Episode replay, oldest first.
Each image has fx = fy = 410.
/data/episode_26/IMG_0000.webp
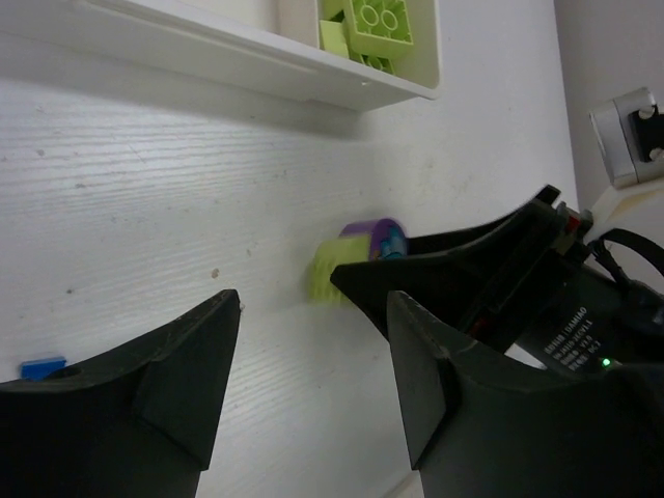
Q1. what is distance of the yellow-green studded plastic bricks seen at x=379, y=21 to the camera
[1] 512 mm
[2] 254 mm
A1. [2]

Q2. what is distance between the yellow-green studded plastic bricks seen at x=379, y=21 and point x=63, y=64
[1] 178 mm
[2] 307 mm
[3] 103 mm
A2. [1]

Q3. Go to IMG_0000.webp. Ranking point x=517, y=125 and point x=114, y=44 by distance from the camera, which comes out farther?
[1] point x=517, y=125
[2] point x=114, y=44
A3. [1]

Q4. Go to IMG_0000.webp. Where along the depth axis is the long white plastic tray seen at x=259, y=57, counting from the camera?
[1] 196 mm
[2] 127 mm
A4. [1]

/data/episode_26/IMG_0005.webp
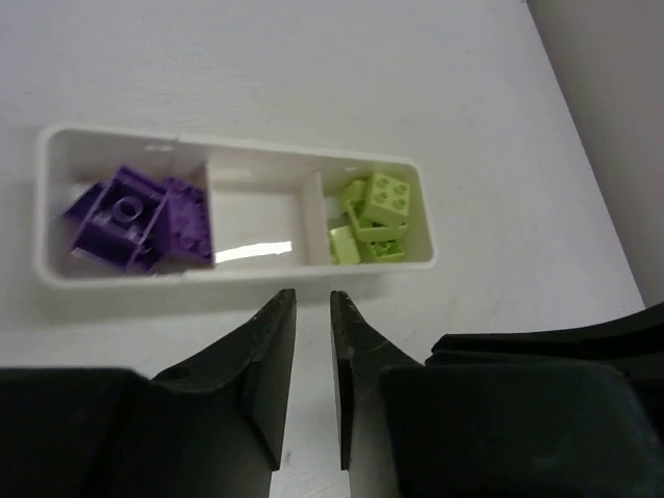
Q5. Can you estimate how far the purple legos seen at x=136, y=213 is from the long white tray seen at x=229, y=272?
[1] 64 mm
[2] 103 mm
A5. [1]

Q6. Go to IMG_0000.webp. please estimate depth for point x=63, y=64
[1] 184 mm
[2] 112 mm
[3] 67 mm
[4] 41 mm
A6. [1]

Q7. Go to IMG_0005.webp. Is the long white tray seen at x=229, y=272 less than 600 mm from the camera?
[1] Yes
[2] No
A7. [1]

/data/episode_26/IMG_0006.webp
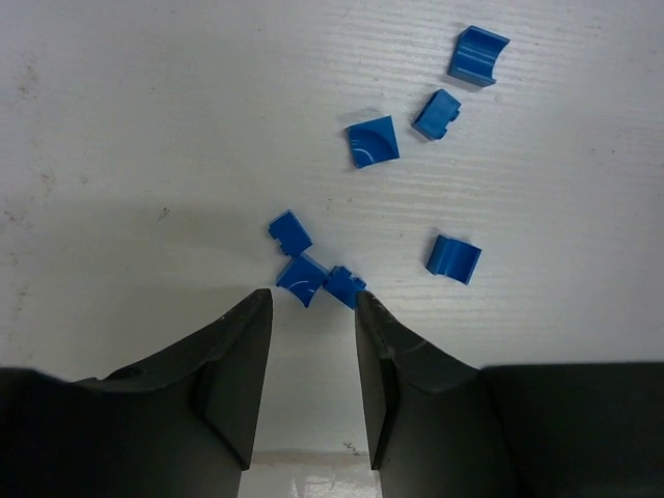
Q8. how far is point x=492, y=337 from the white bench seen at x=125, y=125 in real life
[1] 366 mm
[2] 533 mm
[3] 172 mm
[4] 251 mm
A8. [3]

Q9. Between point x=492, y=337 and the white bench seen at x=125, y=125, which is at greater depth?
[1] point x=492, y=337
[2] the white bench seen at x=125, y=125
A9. [1]

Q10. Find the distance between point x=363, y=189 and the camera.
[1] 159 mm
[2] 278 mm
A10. [1]

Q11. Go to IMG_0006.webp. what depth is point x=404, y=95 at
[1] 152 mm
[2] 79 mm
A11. [1]

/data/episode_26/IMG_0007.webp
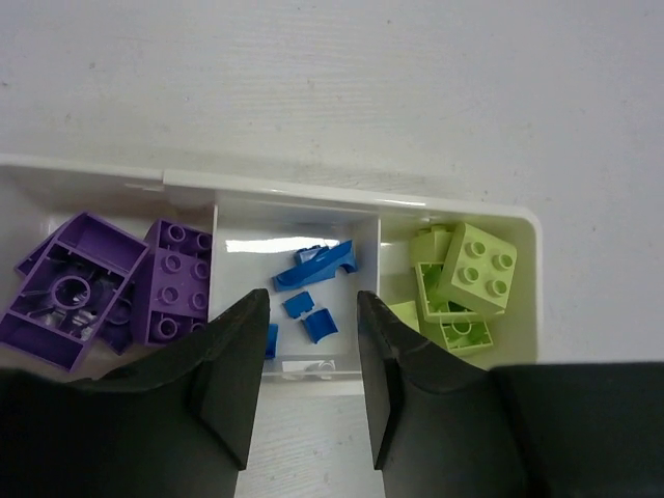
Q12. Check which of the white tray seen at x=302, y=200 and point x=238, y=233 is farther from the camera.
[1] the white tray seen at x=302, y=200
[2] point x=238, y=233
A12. [2]

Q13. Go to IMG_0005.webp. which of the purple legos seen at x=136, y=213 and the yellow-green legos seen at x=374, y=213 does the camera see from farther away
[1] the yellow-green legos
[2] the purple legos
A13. [1]

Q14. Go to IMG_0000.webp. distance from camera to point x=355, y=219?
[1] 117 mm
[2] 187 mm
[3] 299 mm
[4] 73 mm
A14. [3]

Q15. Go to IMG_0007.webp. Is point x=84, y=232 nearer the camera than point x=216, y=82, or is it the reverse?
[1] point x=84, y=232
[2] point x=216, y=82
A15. [1]

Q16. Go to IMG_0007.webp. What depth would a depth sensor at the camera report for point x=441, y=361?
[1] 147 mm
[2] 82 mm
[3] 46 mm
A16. [2]

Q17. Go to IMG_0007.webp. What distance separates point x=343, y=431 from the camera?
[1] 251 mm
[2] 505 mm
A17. [1]

